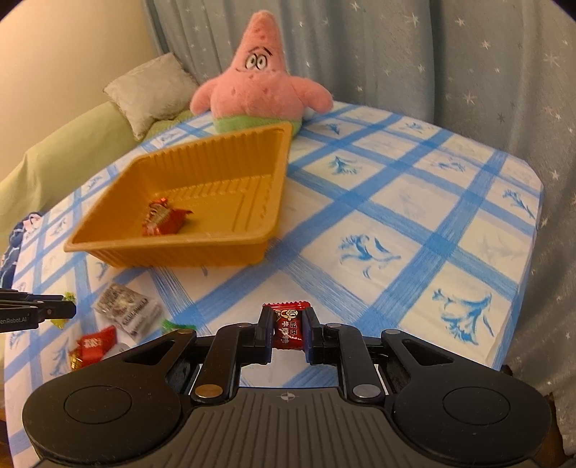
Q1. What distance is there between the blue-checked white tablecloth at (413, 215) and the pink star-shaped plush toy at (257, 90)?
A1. about 29.3 cm

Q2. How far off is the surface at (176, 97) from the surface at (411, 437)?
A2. about 144.9 cm

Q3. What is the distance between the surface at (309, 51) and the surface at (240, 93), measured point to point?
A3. about 41.2 cm

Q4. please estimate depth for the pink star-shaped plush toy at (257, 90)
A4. about 36.3 cm

